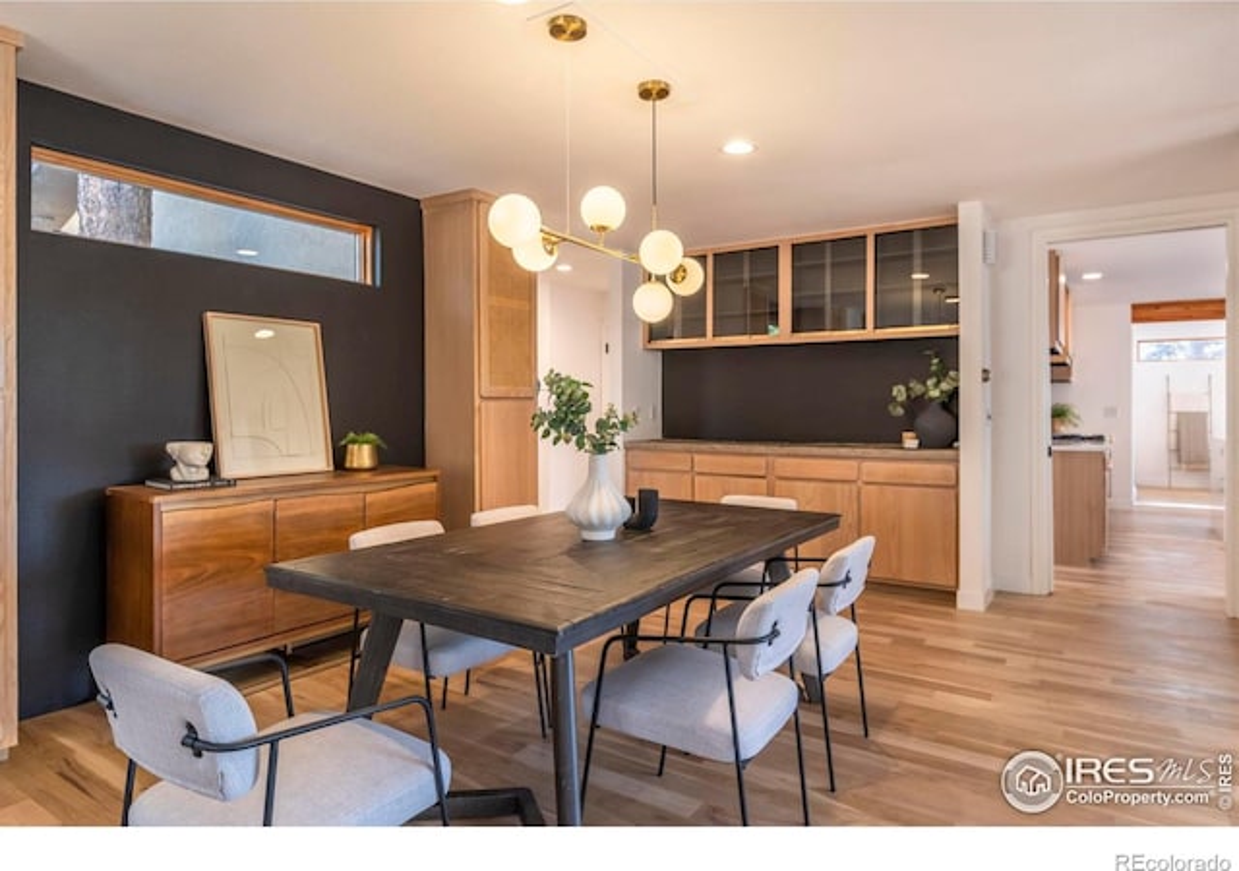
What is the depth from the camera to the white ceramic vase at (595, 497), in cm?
246.7
